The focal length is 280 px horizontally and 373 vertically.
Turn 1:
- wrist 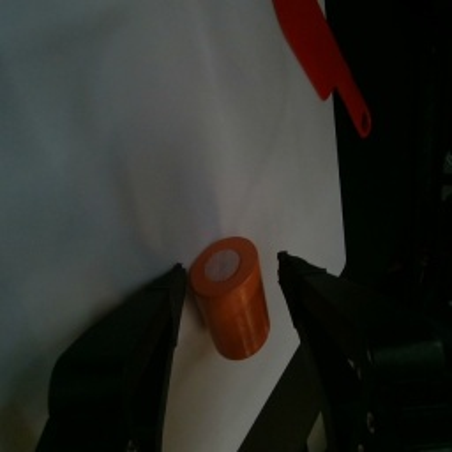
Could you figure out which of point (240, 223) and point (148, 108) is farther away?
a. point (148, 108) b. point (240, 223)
b
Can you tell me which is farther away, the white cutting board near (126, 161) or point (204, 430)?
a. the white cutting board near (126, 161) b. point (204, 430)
b
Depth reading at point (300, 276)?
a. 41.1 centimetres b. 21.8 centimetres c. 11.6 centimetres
c
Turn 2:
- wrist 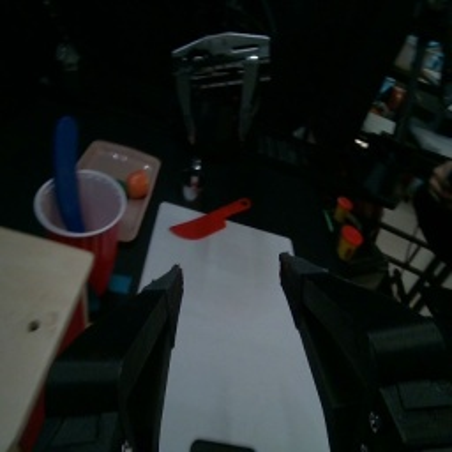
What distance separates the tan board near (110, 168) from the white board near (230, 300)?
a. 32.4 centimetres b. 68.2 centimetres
a
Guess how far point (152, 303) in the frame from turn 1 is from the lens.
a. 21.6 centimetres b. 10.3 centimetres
b
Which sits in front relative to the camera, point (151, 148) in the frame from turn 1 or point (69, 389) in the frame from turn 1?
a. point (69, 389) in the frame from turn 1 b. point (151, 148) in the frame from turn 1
a
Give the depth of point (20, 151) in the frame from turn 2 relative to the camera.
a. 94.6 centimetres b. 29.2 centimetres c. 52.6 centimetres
c
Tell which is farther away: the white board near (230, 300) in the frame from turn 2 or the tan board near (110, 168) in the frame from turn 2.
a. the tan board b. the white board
a
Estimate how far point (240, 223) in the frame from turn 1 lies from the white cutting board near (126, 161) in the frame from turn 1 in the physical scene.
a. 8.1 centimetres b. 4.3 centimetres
a
